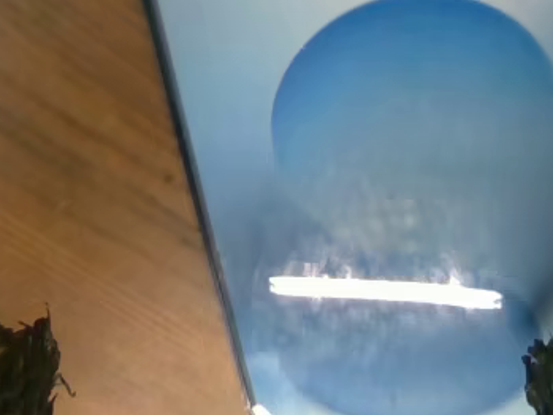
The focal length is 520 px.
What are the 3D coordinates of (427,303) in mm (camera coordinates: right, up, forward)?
(32, -20, 110)

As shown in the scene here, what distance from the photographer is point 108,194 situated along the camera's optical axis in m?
0.105

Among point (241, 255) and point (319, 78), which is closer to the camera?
point (319, 78)

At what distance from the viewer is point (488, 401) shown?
126 millimetres

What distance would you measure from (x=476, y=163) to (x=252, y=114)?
41 millimetres

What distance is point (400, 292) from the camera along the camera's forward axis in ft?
0.356

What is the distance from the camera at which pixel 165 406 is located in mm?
147

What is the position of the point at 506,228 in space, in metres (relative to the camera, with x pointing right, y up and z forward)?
(0.044, -0.004, 0.097)

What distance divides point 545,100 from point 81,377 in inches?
5.14

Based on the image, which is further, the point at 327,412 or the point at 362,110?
the point at 327,412

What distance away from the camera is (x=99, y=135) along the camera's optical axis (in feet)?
0.319

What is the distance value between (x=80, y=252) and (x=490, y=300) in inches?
3.50

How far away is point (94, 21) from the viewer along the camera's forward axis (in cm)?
8.5

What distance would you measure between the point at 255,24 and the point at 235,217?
1.52 inches

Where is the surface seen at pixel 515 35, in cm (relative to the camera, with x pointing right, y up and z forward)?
(3.7, 2.7, 7.6)

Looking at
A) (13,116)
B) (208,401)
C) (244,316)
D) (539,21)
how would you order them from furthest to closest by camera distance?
(208,401)
(244,316)
(13,116)
(539,21)

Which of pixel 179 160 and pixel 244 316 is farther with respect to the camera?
pixel 244 316

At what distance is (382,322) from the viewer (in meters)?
0.114

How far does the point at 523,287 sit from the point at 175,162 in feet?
0.246

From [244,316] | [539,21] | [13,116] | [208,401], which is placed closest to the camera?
[539,21]

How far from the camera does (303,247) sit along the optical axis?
10.5 centimetres

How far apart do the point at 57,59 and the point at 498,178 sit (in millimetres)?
80

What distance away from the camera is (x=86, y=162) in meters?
0.101
